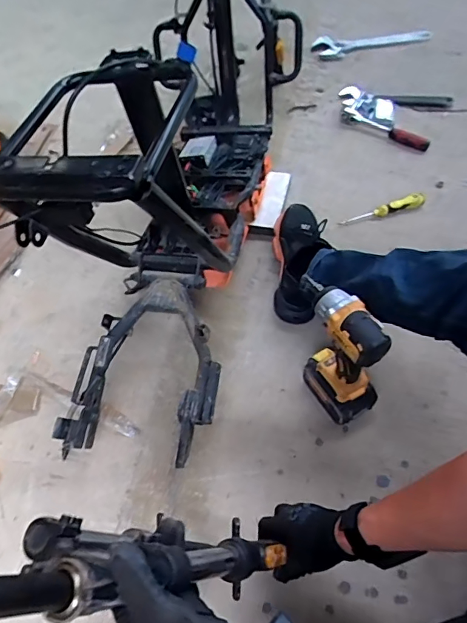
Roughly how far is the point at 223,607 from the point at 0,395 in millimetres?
569

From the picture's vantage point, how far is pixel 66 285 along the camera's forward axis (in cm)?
102.7

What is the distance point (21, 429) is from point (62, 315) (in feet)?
0.83

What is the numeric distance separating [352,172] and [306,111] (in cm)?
29.1

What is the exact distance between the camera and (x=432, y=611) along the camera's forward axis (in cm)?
65.7

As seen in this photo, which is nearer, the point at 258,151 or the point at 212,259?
the point at 212,259

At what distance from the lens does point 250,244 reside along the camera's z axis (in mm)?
1049

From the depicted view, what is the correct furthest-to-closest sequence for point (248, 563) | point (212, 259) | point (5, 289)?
point (5, 289) → point (212, 259) → point (248, 563)

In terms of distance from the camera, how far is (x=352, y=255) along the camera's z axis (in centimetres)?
80.1

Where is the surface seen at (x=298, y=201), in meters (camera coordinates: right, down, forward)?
(0.155, -0.264, 1.101)

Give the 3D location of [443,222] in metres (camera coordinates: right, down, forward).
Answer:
(0.470, -0.198, 1.039)

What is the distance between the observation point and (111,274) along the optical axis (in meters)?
1.03

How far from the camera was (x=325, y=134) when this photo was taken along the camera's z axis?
1287mm

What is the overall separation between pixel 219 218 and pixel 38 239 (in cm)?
44.7

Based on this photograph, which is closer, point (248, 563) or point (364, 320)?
point (248, 563)

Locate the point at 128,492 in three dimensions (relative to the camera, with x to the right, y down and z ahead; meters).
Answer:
(-0.182, 0.313, 0.777)

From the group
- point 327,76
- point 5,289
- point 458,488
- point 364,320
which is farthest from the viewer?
point 327,76

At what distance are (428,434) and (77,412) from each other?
647mm

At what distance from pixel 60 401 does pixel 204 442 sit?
11.67 inches

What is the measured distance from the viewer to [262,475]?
789 millimetres

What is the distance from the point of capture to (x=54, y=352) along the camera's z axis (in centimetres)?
94.5

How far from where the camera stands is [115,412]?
86.5 centimetres

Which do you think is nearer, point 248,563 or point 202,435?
point 248,563
